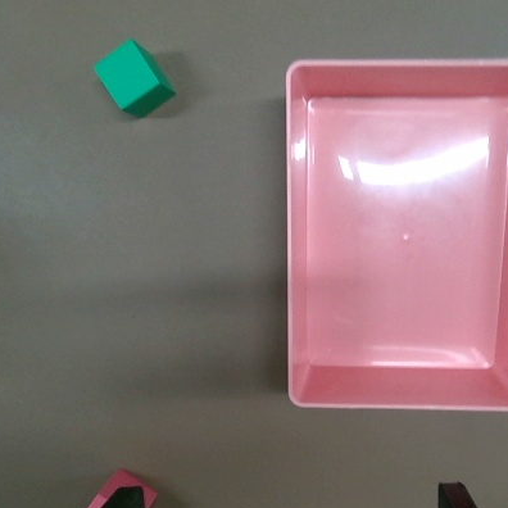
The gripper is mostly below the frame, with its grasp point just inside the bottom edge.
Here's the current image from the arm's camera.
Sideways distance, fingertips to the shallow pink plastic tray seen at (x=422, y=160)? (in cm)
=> 12.0 cm to the right or so.
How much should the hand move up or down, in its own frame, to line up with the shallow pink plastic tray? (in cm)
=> It's 17.6 cm up.
